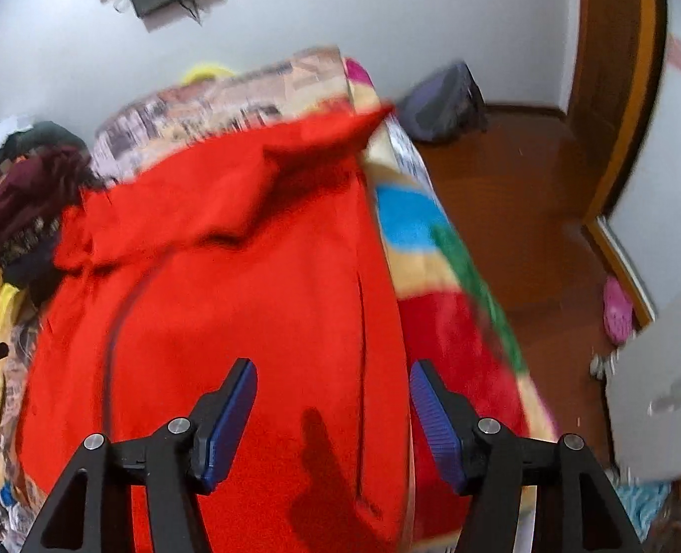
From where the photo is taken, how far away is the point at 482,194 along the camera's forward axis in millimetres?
1082

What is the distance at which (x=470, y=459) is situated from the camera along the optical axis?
0.204 feet

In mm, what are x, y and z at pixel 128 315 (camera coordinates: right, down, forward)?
(-164, 29, 195)

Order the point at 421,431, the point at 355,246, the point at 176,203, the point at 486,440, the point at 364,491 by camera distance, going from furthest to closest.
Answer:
1. the point at 176,203
2. the point at 355,246
3. the point at 421,431
4. the point at 364,491
5. the point at 486,440

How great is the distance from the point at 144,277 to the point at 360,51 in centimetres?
149.4

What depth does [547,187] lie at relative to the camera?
106.6 cm

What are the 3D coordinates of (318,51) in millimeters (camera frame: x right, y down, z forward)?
(-52, -607, 662)

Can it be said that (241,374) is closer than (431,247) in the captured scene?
Yes

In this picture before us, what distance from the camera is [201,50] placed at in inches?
41.31

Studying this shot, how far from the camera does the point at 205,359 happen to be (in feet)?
0.559

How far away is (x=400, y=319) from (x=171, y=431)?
145 mm

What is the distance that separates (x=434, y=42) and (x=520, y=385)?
64.63 inches

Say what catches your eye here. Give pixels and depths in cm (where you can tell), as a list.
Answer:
- dark bag [444, 100]: 115.2 cm
- wooden floor [514, 198]: 104.4 cm
- white cabinet [678, 357]

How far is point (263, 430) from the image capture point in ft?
0.470

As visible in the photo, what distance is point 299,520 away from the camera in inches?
4.56

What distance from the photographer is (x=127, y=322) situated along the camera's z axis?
0.190 m

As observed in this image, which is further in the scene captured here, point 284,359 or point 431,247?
point 431,247

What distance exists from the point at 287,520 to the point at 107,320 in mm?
210
